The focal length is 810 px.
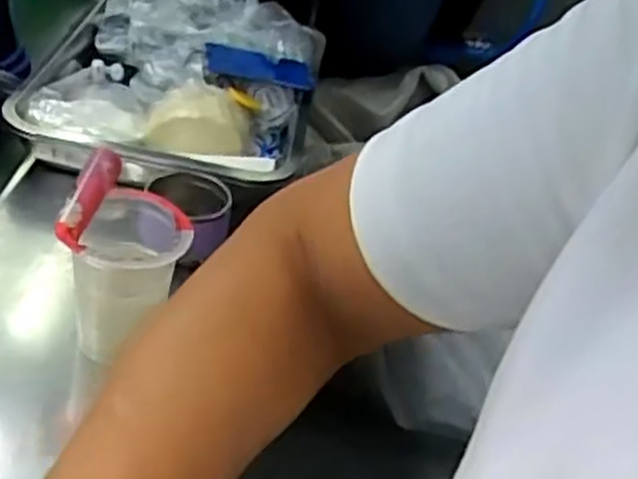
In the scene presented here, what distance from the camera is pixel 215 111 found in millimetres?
748

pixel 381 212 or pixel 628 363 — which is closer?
pixel 628 363

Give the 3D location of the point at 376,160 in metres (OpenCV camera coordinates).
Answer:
(0.019, -0.027, 0.291)

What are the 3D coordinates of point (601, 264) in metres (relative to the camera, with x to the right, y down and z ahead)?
(0.070, 0.007, 0.214)

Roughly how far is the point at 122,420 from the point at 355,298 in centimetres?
9.8

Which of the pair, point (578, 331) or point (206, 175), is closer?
point (578, 331)

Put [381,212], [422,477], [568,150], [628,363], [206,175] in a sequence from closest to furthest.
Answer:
1. [628,363]
2. [568,150]
3. [381,212]
4. [206,175]
5. [422,477]

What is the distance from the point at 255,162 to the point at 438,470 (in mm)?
752

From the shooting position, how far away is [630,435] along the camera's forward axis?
190 millimetres

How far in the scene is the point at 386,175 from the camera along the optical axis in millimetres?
283

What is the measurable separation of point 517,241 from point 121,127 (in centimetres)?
55.2

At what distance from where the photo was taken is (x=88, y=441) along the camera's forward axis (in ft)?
0.84

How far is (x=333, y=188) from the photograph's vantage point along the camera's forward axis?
0.32 metres

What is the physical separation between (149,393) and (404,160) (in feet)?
0.39

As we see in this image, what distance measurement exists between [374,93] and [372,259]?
124.1 cm

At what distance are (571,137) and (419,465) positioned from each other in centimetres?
108.7

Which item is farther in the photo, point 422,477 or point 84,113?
point 422,477

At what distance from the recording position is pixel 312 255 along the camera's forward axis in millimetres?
307

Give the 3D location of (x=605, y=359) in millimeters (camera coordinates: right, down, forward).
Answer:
(69, 30, 206)

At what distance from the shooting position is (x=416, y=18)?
1594 mm

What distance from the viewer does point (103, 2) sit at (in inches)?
36.51

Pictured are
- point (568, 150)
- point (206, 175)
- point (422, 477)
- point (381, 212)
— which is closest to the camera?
point (568, 150)

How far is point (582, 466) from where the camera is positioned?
0.645 feet
